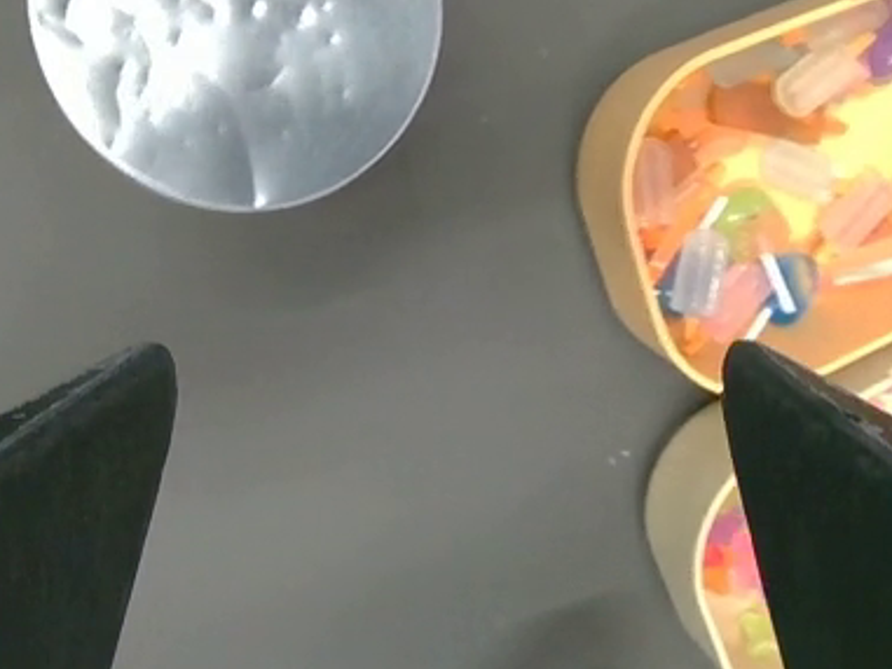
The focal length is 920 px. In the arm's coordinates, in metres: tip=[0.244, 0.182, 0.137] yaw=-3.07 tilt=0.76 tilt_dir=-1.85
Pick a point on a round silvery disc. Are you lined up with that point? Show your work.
Round silvery disc: pixel (239, 5)
Going straight down, the gripper lands at: (321, 242)
Error right in the picture ≈ -0.027 m
Error up in the picture ≈ 0.060 m
Picture right, in the arm's axes = (cos(yaw), sin(yaw)) = (cos(-3.07), sin(-3.07)) = (-0.997, -0.072)
Picture up, in the arm's axes = (-sin(yaw), cos(yaw)) = (0.072, -0.997)
Move = error right × picture right + error up × picture up = -0.027 × (-0.997, -0.072) + 0.060 × (0.072, -0.997) = (0.031, -0.058) m
New position = tip + move = (0.244, 0.182) + (0.031, -0.058) = (0.275, 0.124) m
Distance to move = √(0.031² + (-0.058)²) = 0.066 m
Lined up (within 0.02 m)? 0.066 ≥ 0.02, so no
